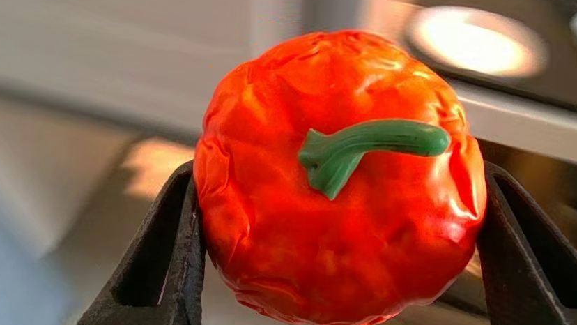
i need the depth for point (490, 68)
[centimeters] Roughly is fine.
43 cm

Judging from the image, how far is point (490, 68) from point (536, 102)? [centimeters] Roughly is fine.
5 cm

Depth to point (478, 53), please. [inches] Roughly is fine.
17 in

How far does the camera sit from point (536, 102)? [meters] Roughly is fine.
0.41 m

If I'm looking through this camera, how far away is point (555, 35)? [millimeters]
469 mm

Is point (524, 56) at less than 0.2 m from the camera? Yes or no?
no

